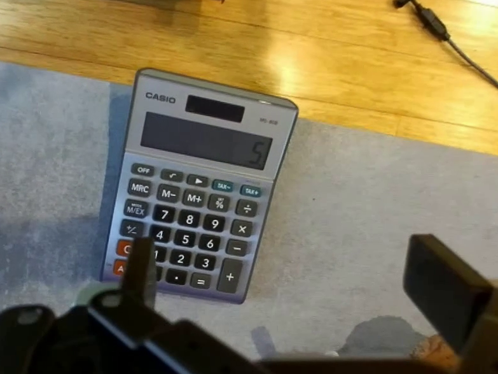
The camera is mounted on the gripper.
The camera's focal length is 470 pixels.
Check the length of the display at <173, 135>. In inches, please. Use a full sentence. The physical length of the display at <173, 135> comes to roughly 3 inches.
Determine the length of the calculator. In inches, please. Use a full sentence. The span of the calculator along its longest direction is 6 inches.
how far is it the calculator at <210, 129> to the display at <173, 135>
In inches, please. Use a full sentence. The distance from the calculator at <210, 129> to the display at <173, 135> is 1 inch.
Grasp planning: width of the calculator? In inches, please. Use a full sentence. A grasp on the calculator requires a jaw opening of about 4 inches.
